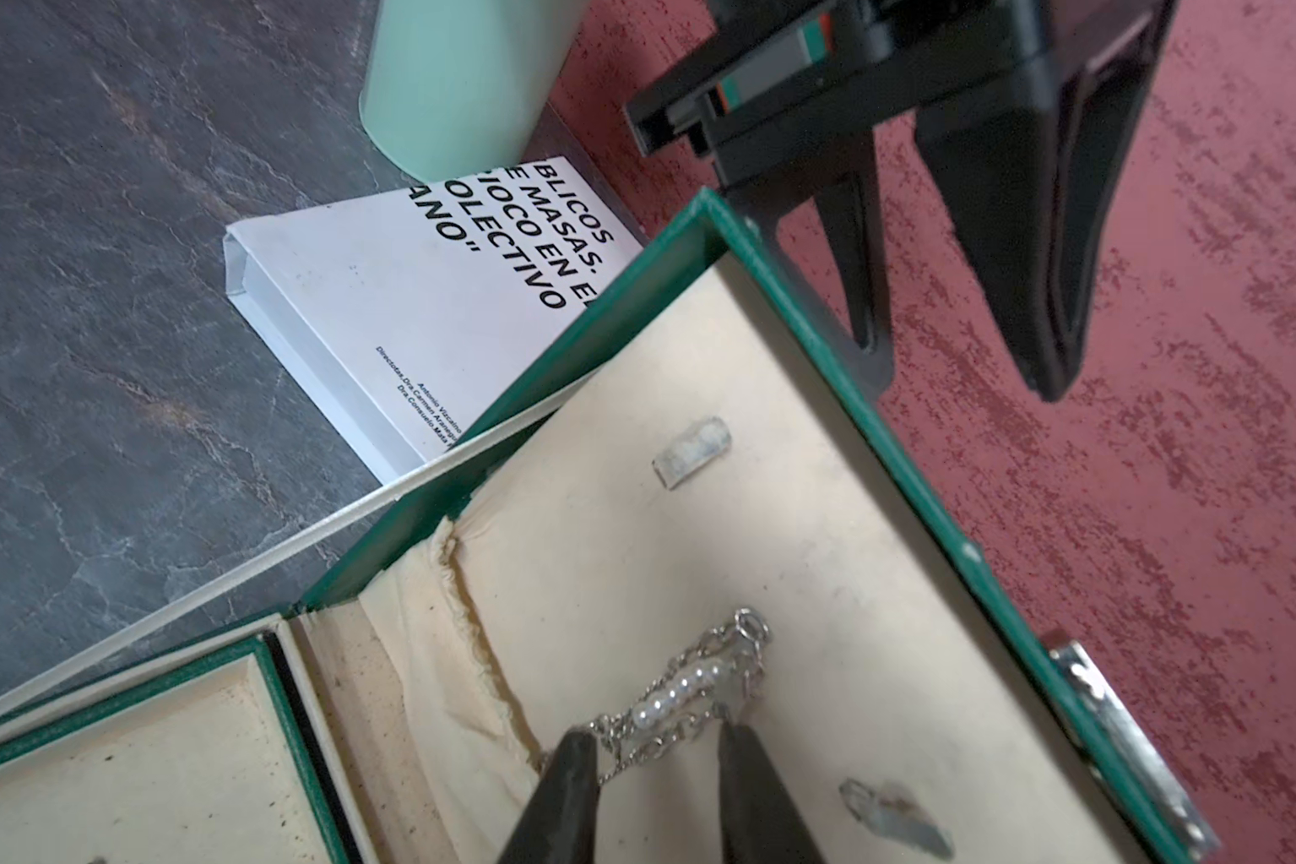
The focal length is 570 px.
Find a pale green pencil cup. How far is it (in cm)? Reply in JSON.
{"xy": [484, 7], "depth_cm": 29.3}
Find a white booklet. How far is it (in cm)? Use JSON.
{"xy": [404, 295], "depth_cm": 26.4}
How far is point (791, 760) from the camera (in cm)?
12.5
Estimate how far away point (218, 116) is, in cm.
30.5
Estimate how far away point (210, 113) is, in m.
0.30
